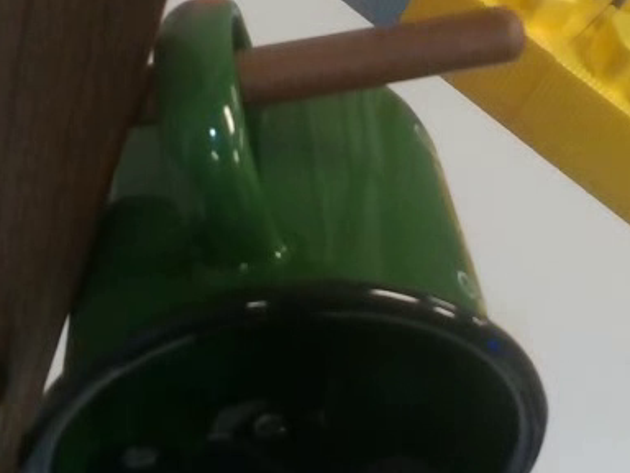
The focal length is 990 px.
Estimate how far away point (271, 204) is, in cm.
16.0
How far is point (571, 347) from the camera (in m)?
0.515
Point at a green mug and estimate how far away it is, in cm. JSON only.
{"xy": [283, 281], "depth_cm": 14.9}
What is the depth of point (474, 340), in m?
0.156
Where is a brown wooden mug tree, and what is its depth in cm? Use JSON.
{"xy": [50, 73], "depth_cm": 13.7}
